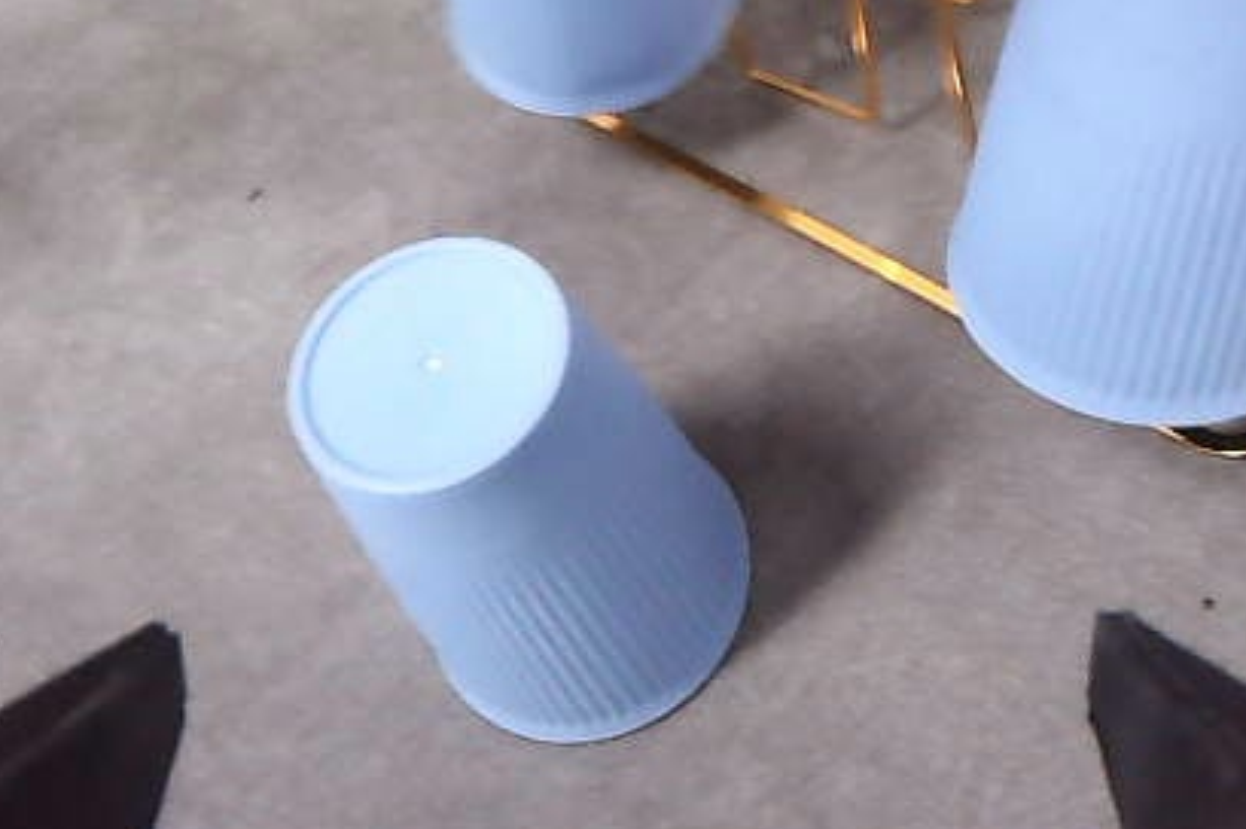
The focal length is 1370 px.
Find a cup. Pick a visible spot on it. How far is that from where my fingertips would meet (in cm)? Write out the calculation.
Where the fingertips would meet: at (647, 664), depth ≈ 12.3 cm
Cup: at (516, 486), depth ≈ 24.6 cm
Forward = object depth - fingertip depth = 24.6 - 12.3 = 12.3 cm
Right of the fingertips ≈ -2.3 cm
Down from the fingertips ≈ -0.2 cm
Straight-line distance = √(forward² + right² + down²) = √(12.3² + (-2.3)² + (-0.2)²) = 12.5 cm
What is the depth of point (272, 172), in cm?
44.4
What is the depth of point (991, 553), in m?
0.319
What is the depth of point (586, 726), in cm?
31.5
